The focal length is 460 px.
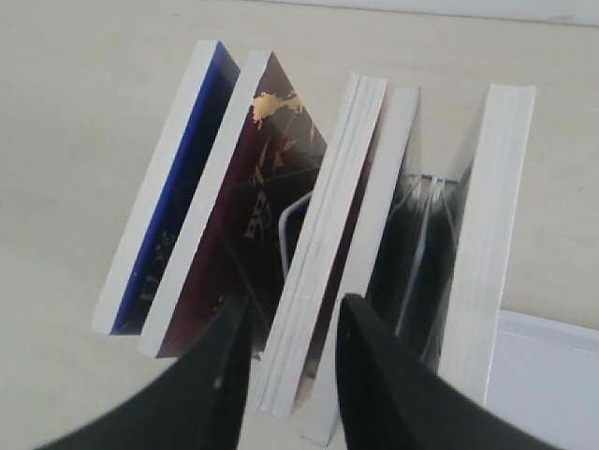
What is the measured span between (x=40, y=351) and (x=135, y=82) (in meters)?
0.28

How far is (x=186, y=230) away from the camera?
198 mm

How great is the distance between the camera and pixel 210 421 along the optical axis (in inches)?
2.60

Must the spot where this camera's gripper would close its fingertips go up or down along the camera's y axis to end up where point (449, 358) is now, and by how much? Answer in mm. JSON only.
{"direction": "down", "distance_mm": 21}

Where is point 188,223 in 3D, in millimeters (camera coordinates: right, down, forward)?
(-47, 8, 199)

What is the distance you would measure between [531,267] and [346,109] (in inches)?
9.90

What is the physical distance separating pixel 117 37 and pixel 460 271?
47.4cm

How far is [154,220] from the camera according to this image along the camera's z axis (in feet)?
0.68

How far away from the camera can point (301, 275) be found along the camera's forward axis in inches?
6.61

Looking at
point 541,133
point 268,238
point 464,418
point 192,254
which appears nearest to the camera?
point 464,418

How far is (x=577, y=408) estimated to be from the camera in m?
0.32

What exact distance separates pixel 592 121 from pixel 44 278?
1.661 feet

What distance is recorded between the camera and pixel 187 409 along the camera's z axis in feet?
0.22

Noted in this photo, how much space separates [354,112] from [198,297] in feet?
0.34

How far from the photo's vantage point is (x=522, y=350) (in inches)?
13.38

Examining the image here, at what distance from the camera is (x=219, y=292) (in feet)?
0.73

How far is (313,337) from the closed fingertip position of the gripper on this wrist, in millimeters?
52

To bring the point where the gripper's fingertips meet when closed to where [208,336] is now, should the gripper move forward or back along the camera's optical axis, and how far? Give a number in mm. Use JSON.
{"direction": "back", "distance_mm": 27}

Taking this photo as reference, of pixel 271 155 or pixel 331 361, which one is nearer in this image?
pixel 331 361

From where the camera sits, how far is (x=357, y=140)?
17.8 centimetres

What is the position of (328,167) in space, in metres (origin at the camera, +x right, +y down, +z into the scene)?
(0.011, -0.014, 0.175)

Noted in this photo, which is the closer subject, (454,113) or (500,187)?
(500,187)

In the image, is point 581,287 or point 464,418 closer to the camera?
point 464,418

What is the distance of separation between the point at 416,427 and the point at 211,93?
19.2 cm

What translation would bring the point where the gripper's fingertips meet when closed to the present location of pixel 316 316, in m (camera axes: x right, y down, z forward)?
(0.007, 0.009, 0.048)

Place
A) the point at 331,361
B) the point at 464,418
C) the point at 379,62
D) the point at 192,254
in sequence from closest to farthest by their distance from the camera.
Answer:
the point at 464,418 < the point at 331,361 < the point at 192,254 < the point at 379,62

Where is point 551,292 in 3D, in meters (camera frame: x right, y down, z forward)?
(0.190, 0.065, 0.349)
